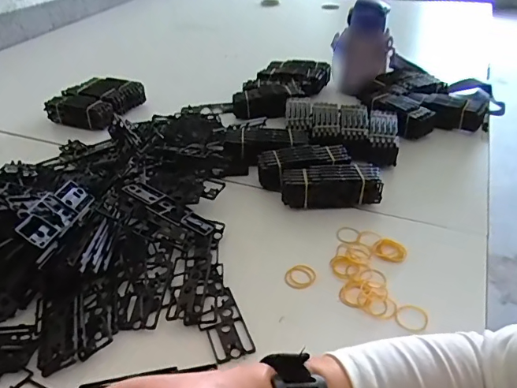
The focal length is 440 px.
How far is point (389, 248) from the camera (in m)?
0.51
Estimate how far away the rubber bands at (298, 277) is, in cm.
49.1
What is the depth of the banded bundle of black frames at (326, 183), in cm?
59.4
